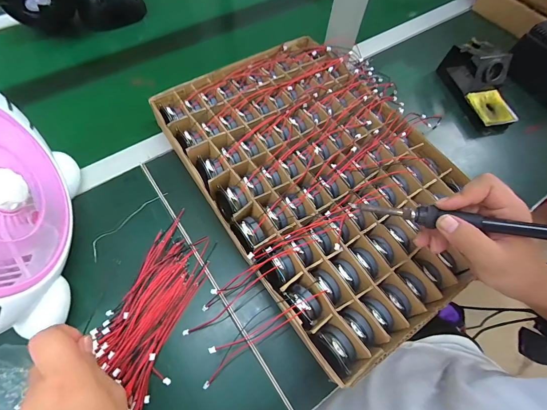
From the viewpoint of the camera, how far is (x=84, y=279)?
364 mm

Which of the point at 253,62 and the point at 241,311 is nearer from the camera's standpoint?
the point at 241,311

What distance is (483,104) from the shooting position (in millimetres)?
541

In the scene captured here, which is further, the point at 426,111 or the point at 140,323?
the point at 426,111

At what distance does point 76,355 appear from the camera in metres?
0.230

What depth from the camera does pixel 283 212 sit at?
379mm

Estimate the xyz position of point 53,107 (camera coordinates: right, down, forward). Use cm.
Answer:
(-37.3, -16.6, 49.1)

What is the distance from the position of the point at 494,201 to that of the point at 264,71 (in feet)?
1.242

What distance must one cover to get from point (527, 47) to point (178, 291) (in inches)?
30.92

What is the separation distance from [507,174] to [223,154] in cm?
60.5

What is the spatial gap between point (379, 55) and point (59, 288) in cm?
105.5

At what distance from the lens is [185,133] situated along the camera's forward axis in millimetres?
418

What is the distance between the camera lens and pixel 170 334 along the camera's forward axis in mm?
342

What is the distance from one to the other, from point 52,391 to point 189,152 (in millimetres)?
285

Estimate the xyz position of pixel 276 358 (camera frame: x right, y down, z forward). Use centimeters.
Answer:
(0.4, 18.1, 34.2)

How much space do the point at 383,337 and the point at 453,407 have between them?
7.8 centimetres

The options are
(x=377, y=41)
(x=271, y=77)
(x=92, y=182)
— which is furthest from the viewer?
(x=377, y=41)

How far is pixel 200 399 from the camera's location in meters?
0.326

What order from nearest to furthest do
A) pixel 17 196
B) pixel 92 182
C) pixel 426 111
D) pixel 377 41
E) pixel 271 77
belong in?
1. pixel 17 196
2. pixel 92 182
3. pixel 271 77
4. pixel 426 111
5. pixel 377 41

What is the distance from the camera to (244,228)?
359 millimetres

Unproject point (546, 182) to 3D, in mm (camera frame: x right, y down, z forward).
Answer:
(534, -43, 570)

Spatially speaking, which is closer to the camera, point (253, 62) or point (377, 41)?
point (253, 62)

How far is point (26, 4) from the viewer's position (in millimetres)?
541
